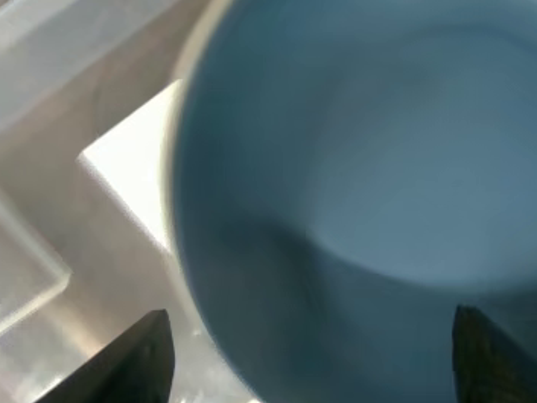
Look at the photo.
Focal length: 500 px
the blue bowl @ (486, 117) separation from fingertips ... 13.8 centimetres
